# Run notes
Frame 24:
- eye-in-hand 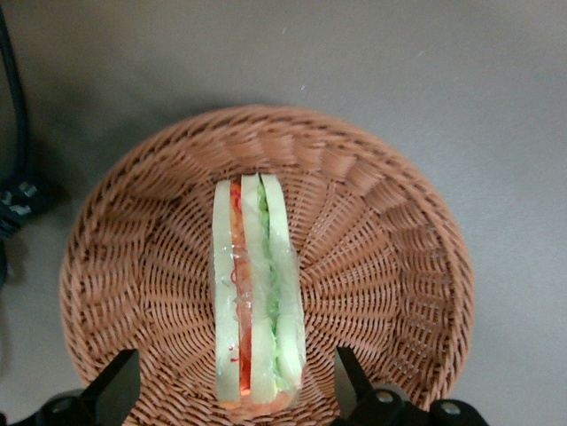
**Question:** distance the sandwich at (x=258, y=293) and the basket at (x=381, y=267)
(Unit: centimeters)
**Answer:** roughly 12.3 cm

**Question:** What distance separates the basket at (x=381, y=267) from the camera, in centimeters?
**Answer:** roughly 27.5 cm

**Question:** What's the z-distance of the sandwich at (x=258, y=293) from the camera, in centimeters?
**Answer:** roughly 19.3 cm

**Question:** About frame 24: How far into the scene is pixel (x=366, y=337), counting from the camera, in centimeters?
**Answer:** roughly 28.7 cm

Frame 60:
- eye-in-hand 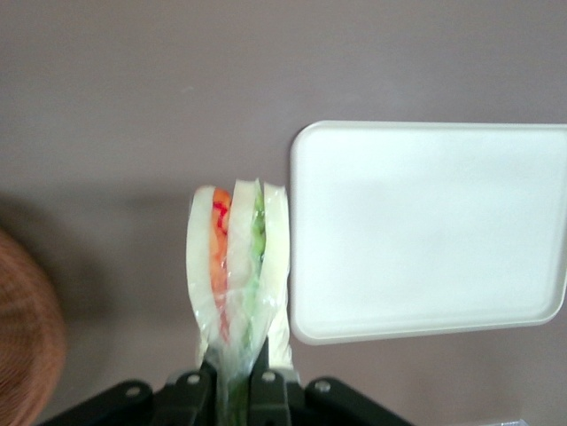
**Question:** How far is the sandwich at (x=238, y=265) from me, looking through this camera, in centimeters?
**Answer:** roughly 14.2 cm

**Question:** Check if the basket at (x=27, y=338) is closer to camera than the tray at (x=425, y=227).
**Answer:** yes

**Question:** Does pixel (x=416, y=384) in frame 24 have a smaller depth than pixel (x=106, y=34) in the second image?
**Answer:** yes

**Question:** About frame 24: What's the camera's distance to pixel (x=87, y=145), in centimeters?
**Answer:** roughly 27.3 cm

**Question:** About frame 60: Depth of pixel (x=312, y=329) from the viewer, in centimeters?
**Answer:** roughly 43.3 cm

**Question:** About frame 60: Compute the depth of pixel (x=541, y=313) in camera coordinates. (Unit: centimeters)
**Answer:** roughly 47.8 cm

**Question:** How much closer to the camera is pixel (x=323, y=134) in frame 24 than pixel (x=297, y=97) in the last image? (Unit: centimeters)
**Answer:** 16.2 cm

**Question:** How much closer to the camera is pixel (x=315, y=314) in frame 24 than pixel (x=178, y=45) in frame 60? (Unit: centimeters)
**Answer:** 7.0 cm

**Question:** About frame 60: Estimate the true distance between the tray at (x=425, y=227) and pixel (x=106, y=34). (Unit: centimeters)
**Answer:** roughly 41.2 cm

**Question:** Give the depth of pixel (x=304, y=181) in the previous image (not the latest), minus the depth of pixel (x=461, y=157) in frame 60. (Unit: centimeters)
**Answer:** -15.4 cm

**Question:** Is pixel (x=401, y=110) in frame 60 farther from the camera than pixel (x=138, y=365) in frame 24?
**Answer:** yes

